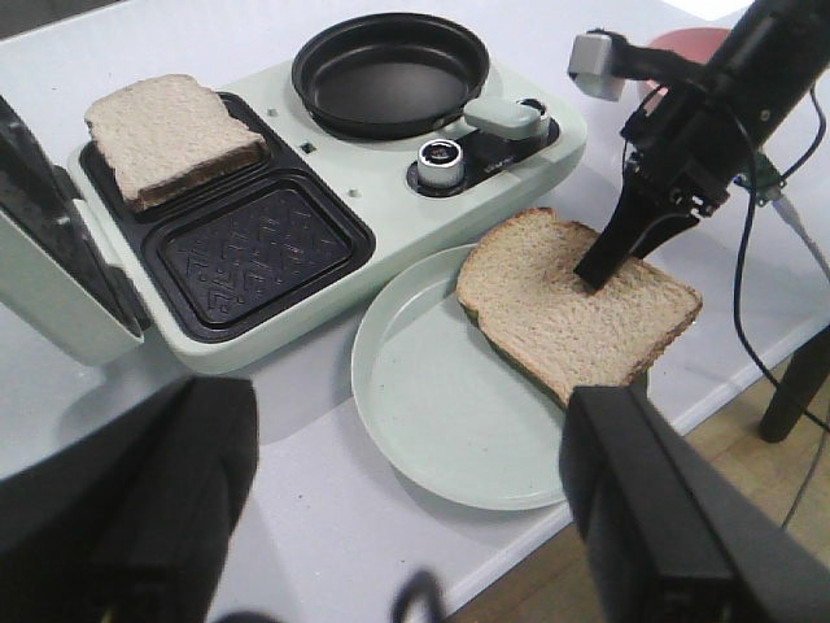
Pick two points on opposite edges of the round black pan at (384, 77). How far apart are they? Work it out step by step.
True size ≈ 16.1 cm
Endpoints: (292, 76), (485, 76)
Size in pixels = 485 - 292 = 193 px
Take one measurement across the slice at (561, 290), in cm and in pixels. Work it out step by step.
True size ≈ 14.2 cm
Endpoints: (490, 231), (650, 365)
Size in pixels = sqrt((650 - 490)^2 + (365 - 231)^2) = 209 px
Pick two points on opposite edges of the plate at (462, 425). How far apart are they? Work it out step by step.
True size ≈ 16.8 cm
Endpoints: (390, 281), (512, 509)
Size in pixels = sqrt((512 - 390)^2 + (509 - 281)^2) = 259 px
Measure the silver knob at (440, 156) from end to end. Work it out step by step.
True size ≈ 3.6 cm
Endpoints: (440, 139), (440, 187)
Size in pixels = 187 - 139 = 48 px
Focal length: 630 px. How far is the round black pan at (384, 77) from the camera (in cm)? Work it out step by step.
Depth = focal length * true size / size in pixels = 630 * 16.1 / 193 = 52.6 cm
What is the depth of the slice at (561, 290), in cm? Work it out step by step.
Depth = focal length * true size / size in pixels = 630 * 14.2 / 209 = 42.8 cm
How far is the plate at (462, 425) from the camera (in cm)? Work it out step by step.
Depth = focal length * true size / size in pixels = 630 * 16.8 / 259 = 40.9 cm
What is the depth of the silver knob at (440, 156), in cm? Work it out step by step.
Depth = focal length * true size / size in pixels = 630 * 3.6 / 48 = 47.2 cm
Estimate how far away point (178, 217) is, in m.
0.460
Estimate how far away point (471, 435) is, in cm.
39.4
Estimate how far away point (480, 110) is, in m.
0.456
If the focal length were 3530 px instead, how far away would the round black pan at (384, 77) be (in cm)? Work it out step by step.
Depth = focal length * true size / size in pixels = 3530 * 16.1 / 193 = 294.5 cm
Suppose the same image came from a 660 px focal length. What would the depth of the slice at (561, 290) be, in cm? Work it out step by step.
Depth = focal length * true size / size in pixels = 660 * 14.2 / 209 = 44.8 cm
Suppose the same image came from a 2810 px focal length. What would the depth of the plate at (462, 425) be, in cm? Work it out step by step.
Depth = focal length * true size / size in pixels = 2810 * 16.8 / 259 = 182.3 cm
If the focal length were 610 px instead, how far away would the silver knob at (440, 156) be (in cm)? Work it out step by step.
Depth = focal length * true size / size in pixels = 610 * 3.6 / 48 = 45.8 cm
